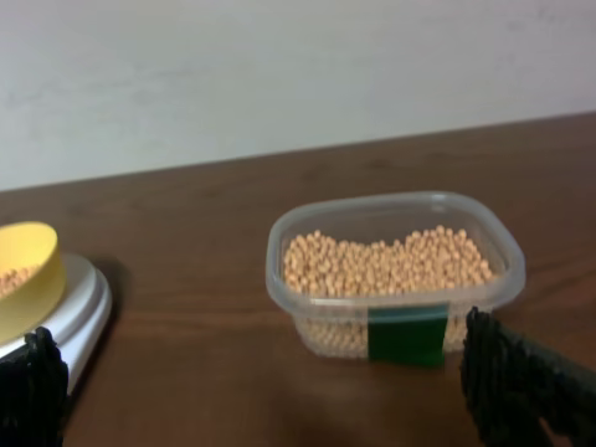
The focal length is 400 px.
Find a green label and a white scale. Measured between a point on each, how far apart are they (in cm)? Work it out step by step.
Green label: at (406, 342), depth ≈ 25.7 cm
White scale: at (77, 318), depth ≈ 32.3 cm
Offset across the image ≈ 23.9 cm
Depth offset = 32.3 - 25.7 = 6.6 cm
Total distance = √(offset across the image² + depth offset²) = √(23.9² + 6.6²) = 24.8 cm
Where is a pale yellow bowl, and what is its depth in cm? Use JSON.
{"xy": [16, 246], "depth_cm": 36.7}
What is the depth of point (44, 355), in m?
0.083
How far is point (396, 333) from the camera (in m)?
0.252
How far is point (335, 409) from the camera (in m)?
0.257
